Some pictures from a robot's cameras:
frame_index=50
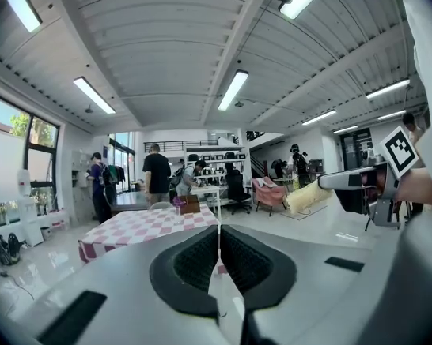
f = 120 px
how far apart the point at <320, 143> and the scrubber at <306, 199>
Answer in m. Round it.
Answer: 5.7 meters
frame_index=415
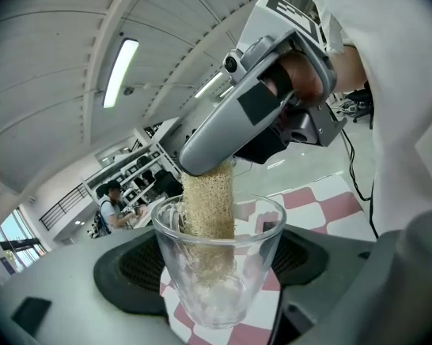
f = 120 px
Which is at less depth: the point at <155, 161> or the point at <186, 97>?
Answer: the point at <155, 161>
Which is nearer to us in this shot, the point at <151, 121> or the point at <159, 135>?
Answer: the point at <151, 121>
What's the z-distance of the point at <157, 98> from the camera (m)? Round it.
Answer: 2.8 meters
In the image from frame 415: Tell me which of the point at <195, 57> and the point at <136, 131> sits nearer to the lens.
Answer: the point at <195, 57>
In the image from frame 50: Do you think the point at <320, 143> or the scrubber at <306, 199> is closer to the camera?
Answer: the scrubber at <306, 199>
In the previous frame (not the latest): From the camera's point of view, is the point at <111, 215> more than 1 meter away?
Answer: yes
